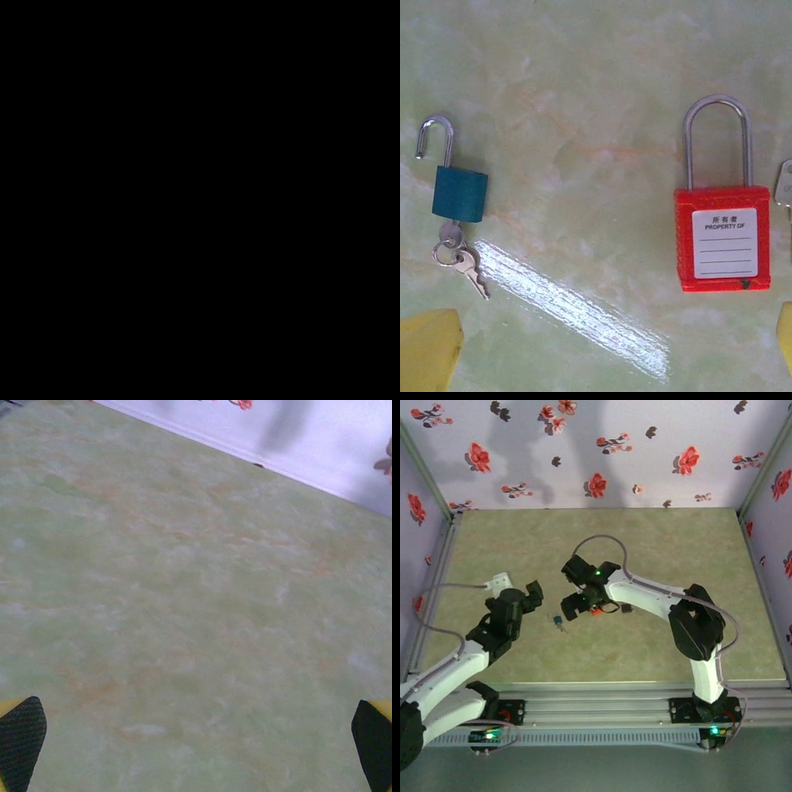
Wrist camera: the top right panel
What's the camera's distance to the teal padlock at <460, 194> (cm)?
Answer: 15.8
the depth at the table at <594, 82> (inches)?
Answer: 6.0
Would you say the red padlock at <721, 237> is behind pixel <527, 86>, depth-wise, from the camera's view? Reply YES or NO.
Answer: NO
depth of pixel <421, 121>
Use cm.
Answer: 16.7
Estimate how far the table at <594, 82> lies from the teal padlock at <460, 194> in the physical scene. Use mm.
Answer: 85
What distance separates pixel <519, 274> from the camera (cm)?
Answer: 17.0
